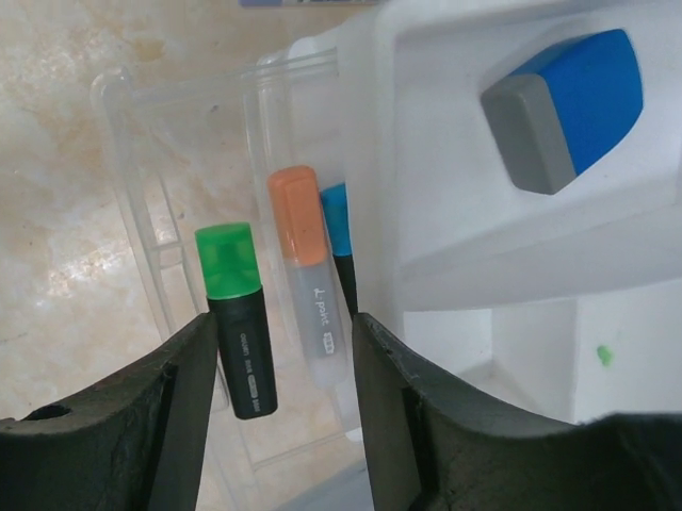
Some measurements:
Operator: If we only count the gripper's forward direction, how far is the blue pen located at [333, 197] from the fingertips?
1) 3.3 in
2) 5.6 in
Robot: 1) 3.3 in
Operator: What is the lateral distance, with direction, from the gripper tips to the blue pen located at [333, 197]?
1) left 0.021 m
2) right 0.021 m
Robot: 2) right 0.021 m
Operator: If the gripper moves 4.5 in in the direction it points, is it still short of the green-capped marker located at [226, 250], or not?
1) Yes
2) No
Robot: 2) No
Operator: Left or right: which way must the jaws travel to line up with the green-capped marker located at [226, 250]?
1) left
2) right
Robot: 1) left
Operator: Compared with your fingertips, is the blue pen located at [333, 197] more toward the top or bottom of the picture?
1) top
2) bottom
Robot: 1) top
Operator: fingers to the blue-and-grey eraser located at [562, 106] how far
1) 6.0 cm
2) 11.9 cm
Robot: 2) 11.9 cm
